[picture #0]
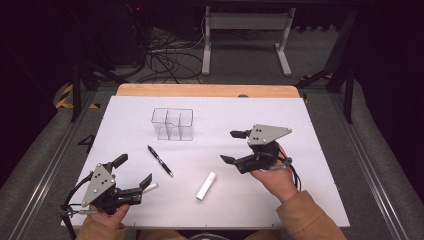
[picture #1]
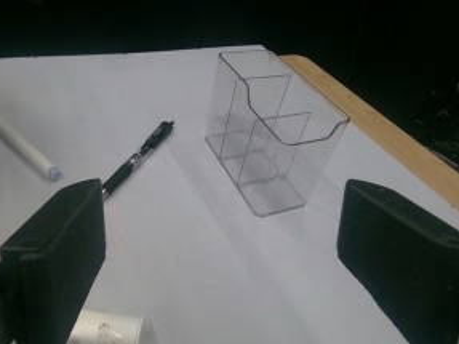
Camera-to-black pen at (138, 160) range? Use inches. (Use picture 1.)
13.4
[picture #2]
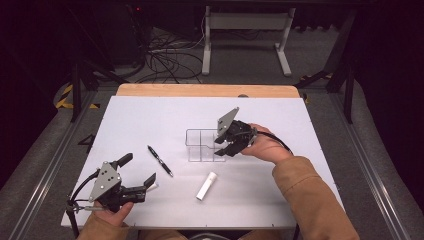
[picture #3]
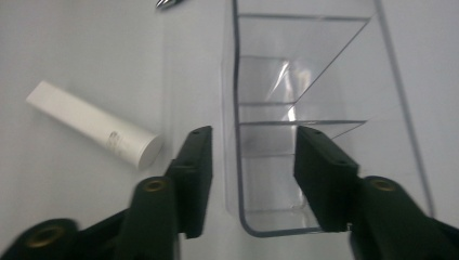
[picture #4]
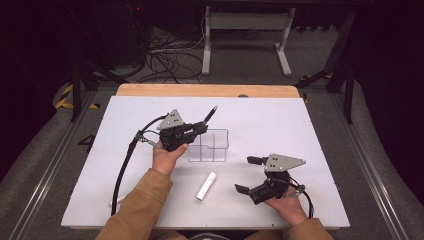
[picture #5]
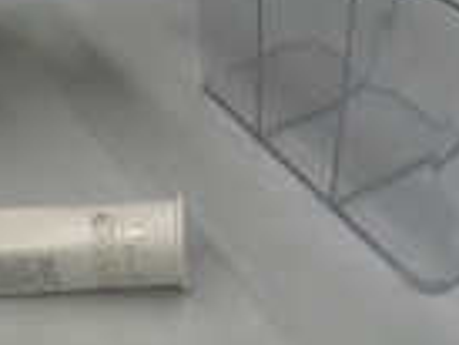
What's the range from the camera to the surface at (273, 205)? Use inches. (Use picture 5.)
9.4
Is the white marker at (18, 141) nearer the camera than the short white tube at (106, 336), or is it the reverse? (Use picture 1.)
short white tube
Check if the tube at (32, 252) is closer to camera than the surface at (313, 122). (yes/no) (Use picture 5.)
yes
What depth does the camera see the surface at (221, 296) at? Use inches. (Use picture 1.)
10.2
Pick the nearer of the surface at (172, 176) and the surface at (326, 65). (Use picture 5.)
surface at (326, 65)
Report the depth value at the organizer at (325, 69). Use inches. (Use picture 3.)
8.1
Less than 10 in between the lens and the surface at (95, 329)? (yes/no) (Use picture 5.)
yes
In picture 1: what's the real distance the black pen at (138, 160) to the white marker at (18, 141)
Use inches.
4.7
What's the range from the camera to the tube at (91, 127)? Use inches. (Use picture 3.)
6.0
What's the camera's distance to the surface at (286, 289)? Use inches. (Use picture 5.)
8.3
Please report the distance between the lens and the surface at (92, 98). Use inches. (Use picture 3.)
7.1
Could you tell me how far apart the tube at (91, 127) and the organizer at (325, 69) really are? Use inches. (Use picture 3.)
7.4
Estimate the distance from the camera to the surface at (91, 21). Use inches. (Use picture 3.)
7.8
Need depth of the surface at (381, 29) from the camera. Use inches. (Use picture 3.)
8.8
